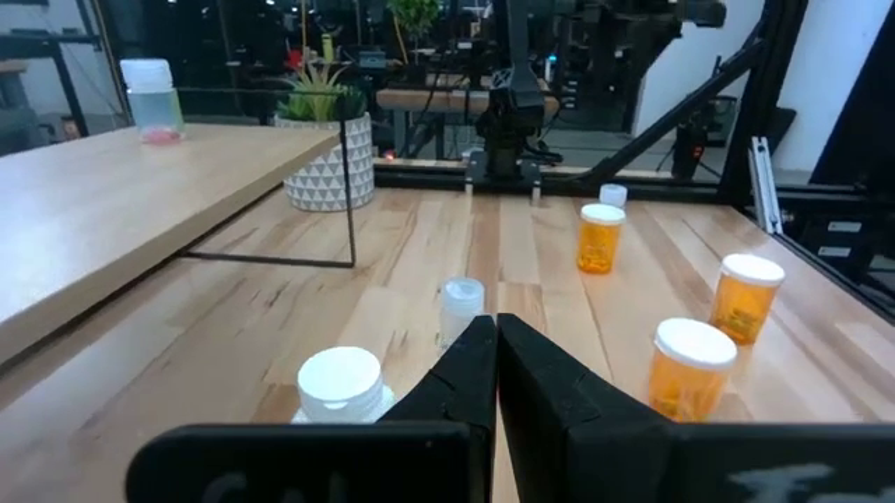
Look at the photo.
- fingertip plane to the white cap at 691,341: 6 inches
- the white cap at 691,341 left/right from fingers: right by 5 inches
- distance, fingertips to the white bottle at 346,396: 5 inches
- gripper-frame vertical shift to the white cap at 691,341: down by 3 inches
